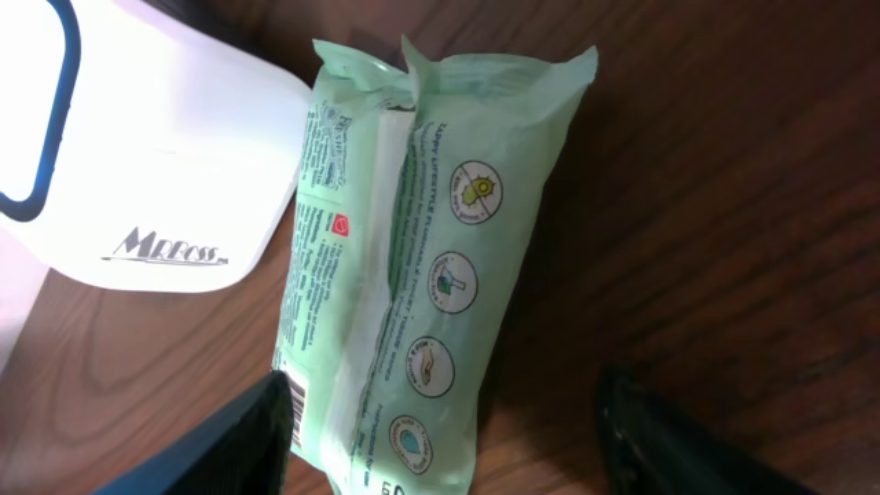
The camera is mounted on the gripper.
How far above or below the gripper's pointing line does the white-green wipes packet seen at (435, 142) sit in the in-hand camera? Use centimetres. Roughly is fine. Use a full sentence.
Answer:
Aligning the fingers with the white-green wipes packet seen at (435, 142), as seen in the wrist camera, takes a vertical move of 5 cm up.
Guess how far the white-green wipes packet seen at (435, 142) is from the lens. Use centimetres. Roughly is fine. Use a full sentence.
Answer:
The estimated depth of the white-green wipes packet seen at (435, 142) from the camera is 9 cm.
